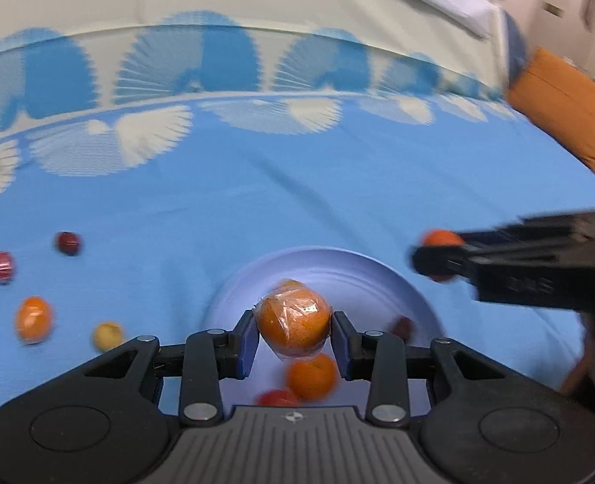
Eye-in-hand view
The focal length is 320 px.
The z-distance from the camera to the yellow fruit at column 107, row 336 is 0.212 metres.
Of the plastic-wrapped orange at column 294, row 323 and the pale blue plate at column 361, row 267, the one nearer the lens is the plastic-wrapped orange.
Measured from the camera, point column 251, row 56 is 0.519 metres away.
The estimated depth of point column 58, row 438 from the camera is 0.042 metres.
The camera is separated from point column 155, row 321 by 0.250 metres.
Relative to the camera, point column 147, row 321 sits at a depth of 0.249 metres.
